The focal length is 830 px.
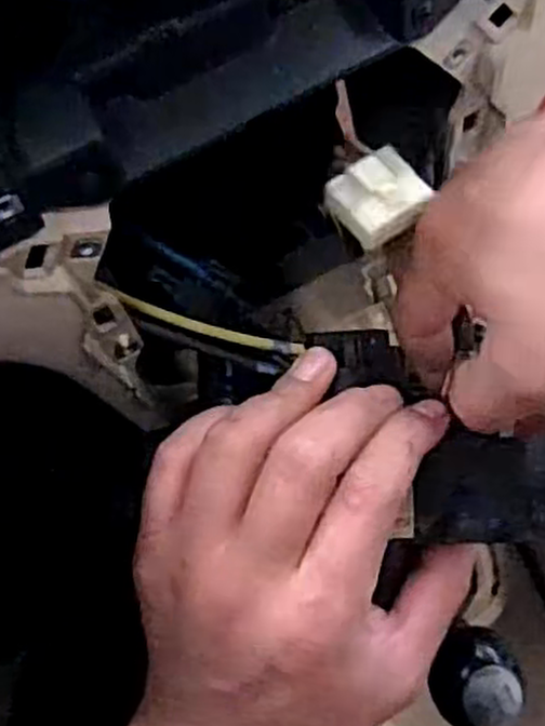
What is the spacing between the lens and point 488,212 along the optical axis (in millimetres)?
256

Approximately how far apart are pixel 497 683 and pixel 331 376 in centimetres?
20.2

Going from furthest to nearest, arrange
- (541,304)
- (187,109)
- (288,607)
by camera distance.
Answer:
(187,109), (288,607), (541,304)

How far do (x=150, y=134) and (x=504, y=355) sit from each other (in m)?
0.163

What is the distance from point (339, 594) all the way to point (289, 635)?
2.1cm

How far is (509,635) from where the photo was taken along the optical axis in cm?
65.8

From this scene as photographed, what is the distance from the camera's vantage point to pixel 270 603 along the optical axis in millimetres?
270

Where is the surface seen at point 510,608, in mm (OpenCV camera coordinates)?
(190, 196, 662)

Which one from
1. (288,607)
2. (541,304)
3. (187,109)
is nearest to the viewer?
(541,304)

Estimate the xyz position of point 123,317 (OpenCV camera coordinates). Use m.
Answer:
(-0.066, -0.020, 0.369)

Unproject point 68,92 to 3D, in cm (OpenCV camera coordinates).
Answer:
(-7.5, -9.9, 30.5)

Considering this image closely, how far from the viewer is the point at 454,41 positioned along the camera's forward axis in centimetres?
33.5

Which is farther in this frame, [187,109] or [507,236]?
[187,109]

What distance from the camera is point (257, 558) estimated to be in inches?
10.72

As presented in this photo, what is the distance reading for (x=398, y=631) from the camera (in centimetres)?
30.2

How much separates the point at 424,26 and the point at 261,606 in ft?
0.751

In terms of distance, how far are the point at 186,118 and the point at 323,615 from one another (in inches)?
7.71

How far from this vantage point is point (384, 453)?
10.97 inches

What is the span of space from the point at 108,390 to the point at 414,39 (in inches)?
8.02

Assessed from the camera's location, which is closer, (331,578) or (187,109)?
(331,578)

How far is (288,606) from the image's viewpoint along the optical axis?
268 millimetres

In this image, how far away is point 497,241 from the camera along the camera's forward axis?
25.1 centimetres
